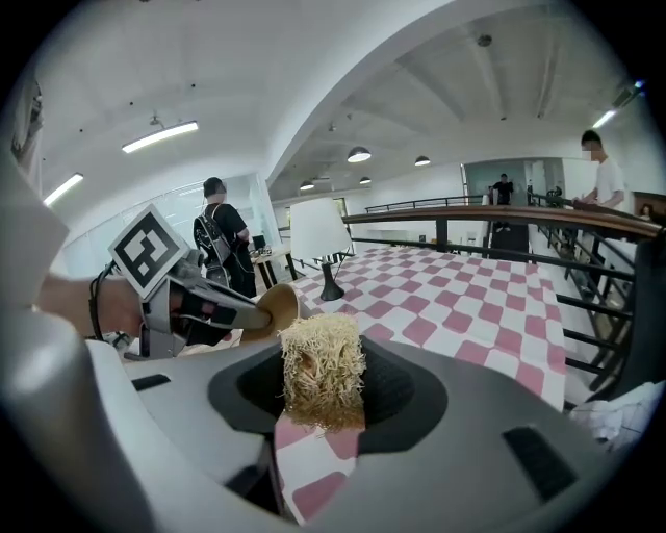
<question>Answer this for the image: the scrubber seen at x=322, y=364 closer to the camera than pixel x=361, y=145?</question>
<answer>yep</answer>
<question>Is pixel x=407, y=282 more remote from the camera than pixel x=384, y=130?</question>
<answer>nope</answer>
<question>How far is the scrubber seen at x=322, y=364 located from pixel x=443, y=141?</question>
<answer>7.10 m</answer>
<question>Of the two, pixel x=251, y=226 and pixel x=206, y=162, which one is farther back?</question>
<answer>pixel x=251, y=226</answer>
<question>Is pixel x=443, y=141 more distant from the camera than 2 m?</question>
<answer>yep</answer>
<question>Distance of pixel x=194, y=293 from the lens?</question>
<answer>0.13 m</answer>
<question>How far does pixel x=206, y=162 sit from pixel x=407, y=282?</question>
<answer>4.04 m</answer>
<question>How much is the distance from pixel x=251, y=226 to pixel x=384, y=130?</question>
<answer>4.95 m</answer>
